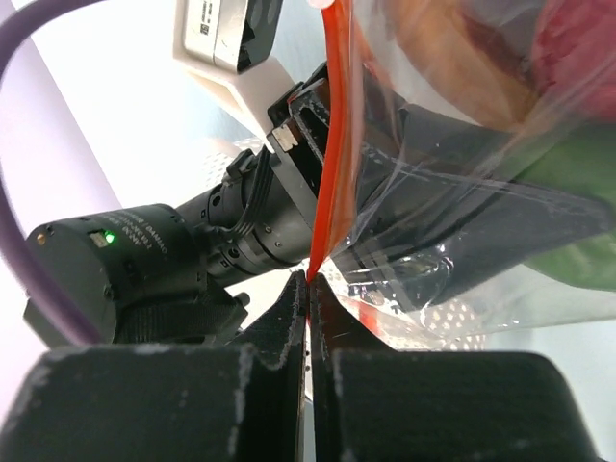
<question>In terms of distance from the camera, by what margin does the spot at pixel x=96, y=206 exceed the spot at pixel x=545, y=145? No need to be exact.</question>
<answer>0.52 m</answer>
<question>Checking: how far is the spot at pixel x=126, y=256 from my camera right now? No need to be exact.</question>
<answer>0.18 m</answer>
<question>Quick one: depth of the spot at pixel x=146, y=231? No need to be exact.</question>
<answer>0.20 m</answer>
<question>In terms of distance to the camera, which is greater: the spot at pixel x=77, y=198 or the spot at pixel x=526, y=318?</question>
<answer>the spot at pixel x=77, y=198</answer>
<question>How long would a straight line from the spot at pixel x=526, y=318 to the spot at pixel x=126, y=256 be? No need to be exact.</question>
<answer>0.32 m</answer>
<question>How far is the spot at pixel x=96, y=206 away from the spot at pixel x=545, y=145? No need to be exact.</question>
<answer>0.79 m</answer>
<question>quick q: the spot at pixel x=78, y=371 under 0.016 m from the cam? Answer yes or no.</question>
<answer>no</answer>
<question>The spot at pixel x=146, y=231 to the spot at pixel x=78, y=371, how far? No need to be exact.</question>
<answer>0.18 m</answer>
